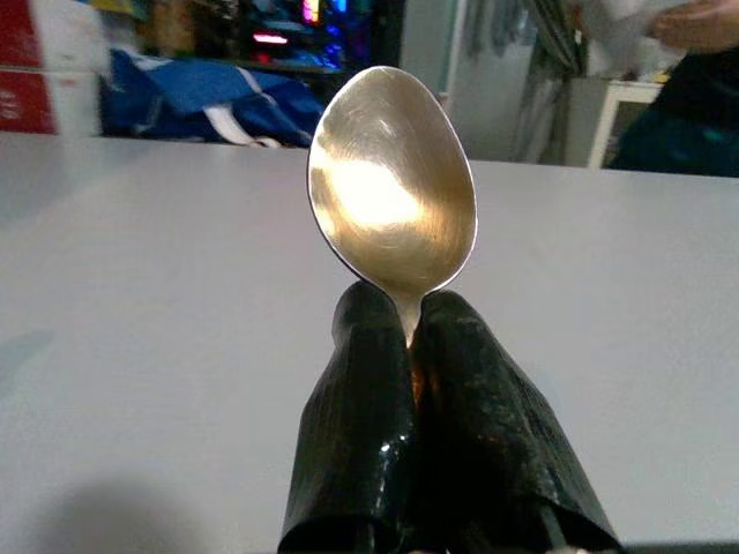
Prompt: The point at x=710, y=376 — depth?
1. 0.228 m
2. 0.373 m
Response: 1

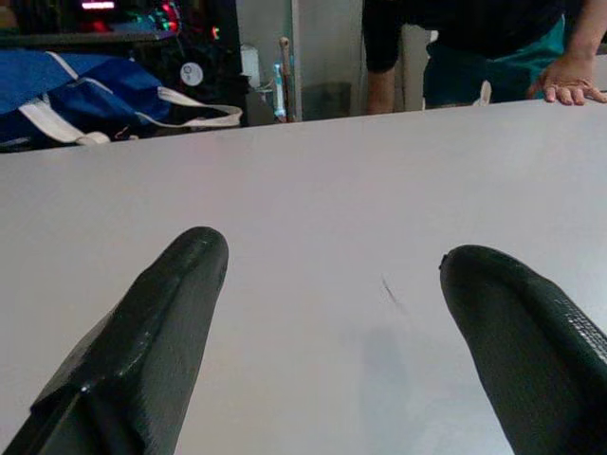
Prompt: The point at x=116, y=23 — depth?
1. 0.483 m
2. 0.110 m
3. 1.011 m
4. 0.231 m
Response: 3

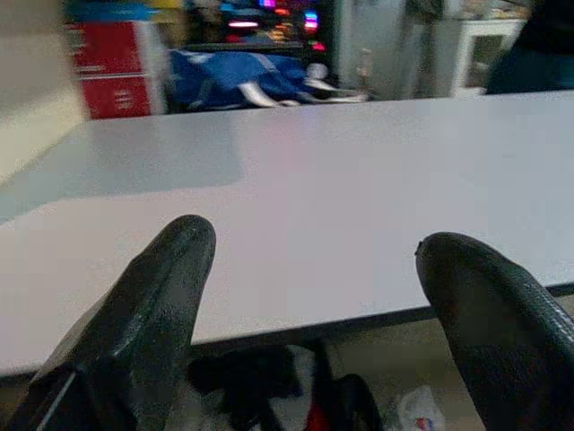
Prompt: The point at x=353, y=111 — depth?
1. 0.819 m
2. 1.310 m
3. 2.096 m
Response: 1

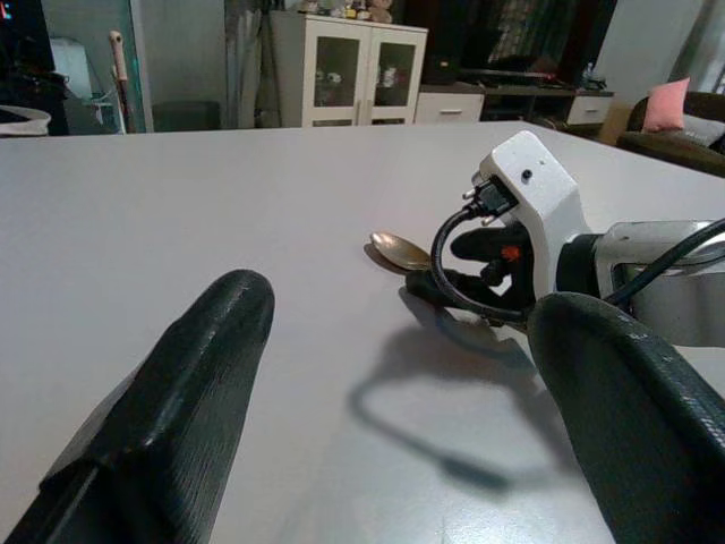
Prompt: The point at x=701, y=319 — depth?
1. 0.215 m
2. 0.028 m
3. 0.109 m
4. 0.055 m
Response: 1

